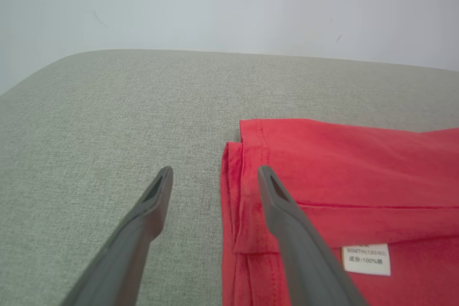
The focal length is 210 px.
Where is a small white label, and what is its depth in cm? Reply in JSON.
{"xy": [365, 257], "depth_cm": 12.3}
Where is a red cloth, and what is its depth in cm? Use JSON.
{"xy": [389, 186], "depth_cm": 14.3}
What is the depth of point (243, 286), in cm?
11.3
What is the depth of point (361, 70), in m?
0.321
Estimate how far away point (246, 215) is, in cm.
13.2
